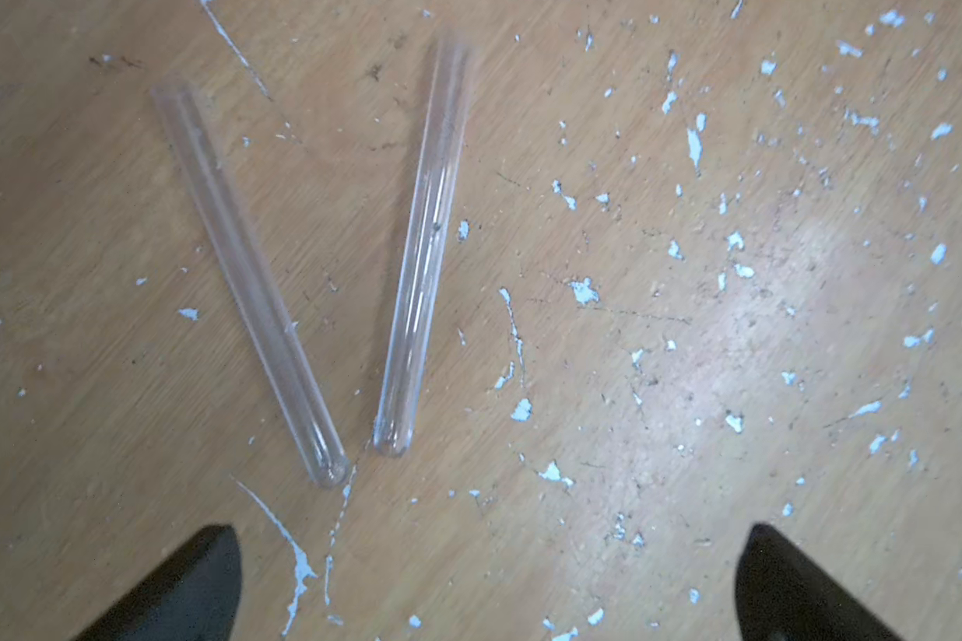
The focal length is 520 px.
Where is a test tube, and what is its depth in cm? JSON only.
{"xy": [244, 265], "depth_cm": 19.7}
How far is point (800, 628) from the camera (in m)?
0.080
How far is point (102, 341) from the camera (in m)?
0.191
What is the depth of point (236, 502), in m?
0.192
